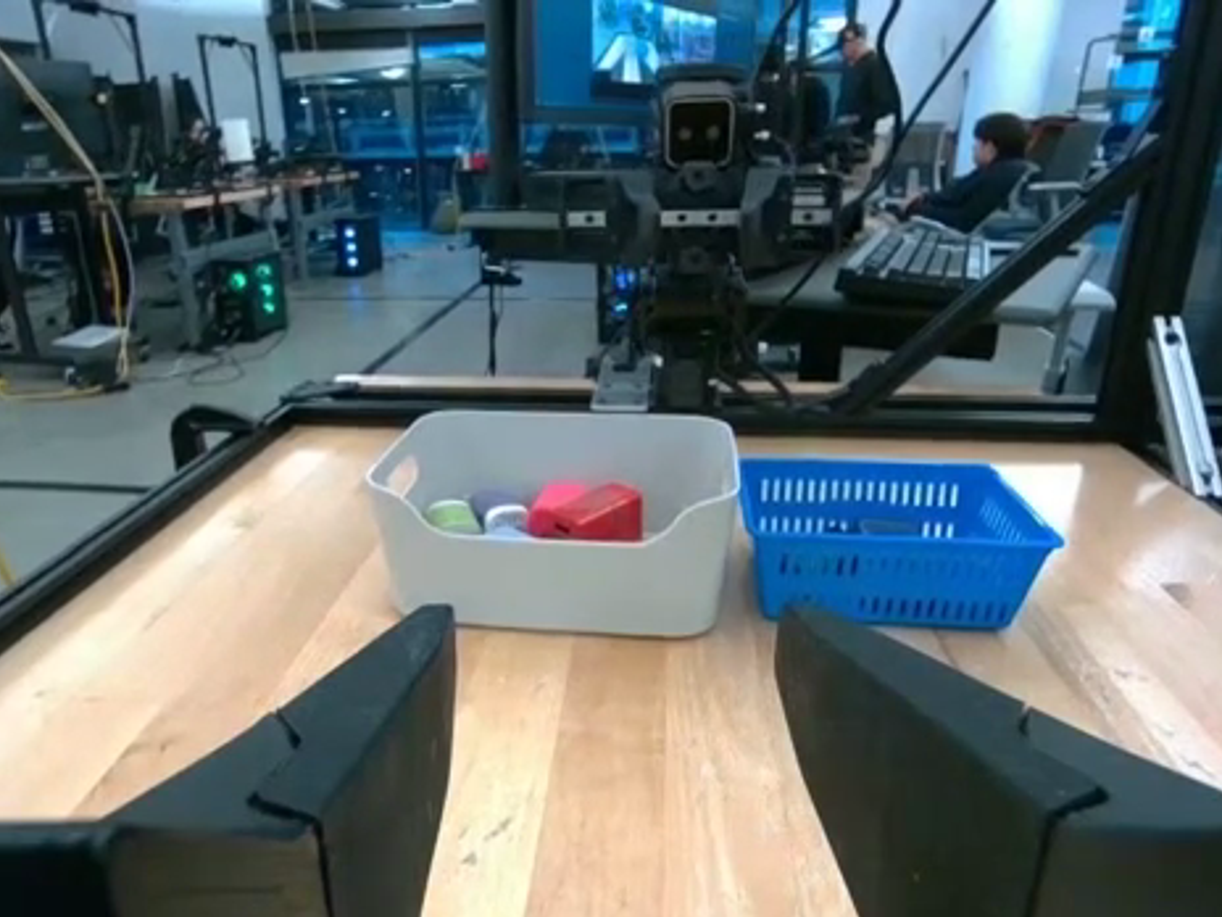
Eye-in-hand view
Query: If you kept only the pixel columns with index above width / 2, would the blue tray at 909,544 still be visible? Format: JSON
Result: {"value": "yes"}
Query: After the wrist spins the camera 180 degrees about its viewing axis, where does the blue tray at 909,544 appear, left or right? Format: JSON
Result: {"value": "left"}
